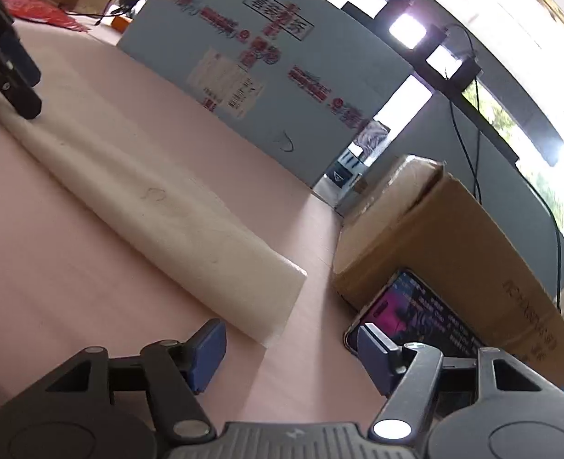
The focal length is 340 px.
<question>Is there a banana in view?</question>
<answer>No, there is no banana in view.</answer>
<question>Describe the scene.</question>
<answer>A long, pale, folded piece of material lies across a pinkish surface, with black gripper parts along the bottom edge. Behind it are a large grey box with red and dark printing and a brown cardboard box. A dark device with a colourful screen rests near the brown box.</answer>
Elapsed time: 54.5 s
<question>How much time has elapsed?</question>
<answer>54.5 seconds</answer>
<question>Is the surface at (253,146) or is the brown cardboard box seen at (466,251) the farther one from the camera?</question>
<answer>the surface at (253,146)</answer>
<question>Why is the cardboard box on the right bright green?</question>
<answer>The cardboard box on the right is brown, not bright green.</answer>
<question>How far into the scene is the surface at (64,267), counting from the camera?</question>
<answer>5.2 in</answer>
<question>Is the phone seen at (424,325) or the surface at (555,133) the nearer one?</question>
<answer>the phone seen at (424,325)</answer>
